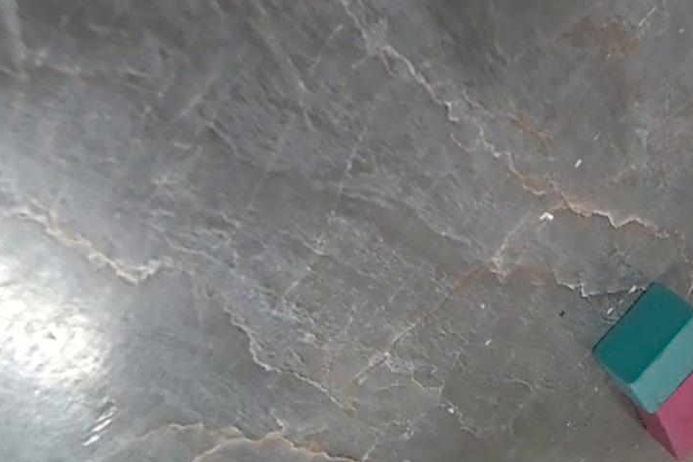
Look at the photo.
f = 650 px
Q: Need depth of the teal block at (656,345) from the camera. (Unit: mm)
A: ~196 mm
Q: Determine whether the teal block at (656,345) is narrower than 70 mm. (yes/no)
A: yes
